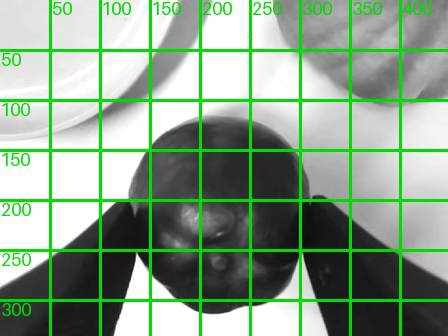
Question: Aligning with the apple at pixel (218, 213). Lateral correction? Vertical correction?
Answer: 1 millimeter left, 18 millimeters up

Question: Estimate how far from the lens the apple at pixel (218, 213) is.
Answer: 97 millimeters

